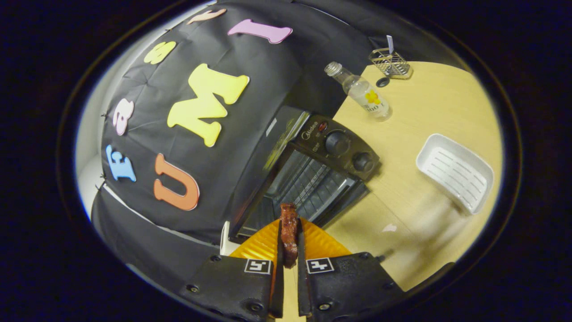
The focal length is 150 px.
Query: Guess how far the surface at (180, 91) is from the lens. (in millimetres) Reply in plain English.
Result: The surface at (180, 91) lies at roughly 398 millimetres from the camera.
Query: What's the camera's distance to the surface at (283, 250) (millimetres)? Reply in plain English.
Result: Looking through the camera, the surface at (283, 250) is about 86 millimetres away.
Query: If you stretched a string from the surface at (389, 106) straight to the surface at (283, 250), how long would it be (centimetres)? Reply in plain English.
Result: The real-world distance between the surface at (389, 106) and the surface at (283, 250) is approximately 37.0 centimetres.
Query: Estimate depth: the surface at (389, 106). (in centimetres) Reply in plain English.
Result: In camera coordinates, the surface at (389, 106) has a depth of 24.6 centimetres.
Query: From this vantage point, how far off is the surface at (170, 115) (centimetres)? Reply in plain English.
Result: The range from the camera to the surface at (170, 115) is 43.0 centimetres.
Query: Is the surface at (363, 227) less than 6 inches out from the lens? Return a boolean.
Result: false
